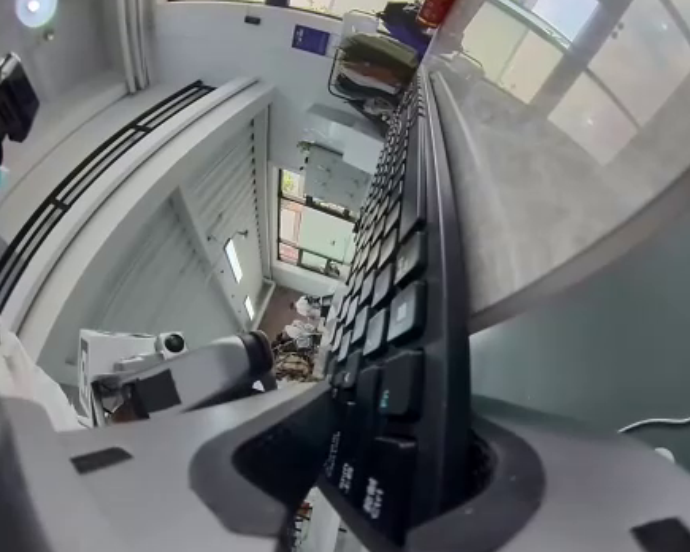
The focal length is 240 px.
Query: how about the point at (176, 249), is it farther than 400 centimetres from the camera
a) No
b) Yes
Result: a) No
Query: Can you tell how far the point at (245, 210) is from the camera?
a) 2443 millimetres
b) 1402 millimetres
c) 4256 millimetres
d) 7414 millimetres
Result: c) 4256 millimetres
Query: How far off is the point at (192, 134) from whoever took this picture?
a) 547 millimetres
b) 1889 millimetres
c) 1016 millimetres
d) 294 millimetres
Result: b) 1889 millimetres
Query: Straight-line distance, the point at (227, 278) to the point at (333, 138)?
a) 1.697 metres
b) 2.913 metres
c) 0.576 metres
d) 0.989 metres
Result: b) 2.913 metres
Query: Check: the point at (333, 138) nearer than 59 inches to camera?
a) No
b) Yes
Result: a) No
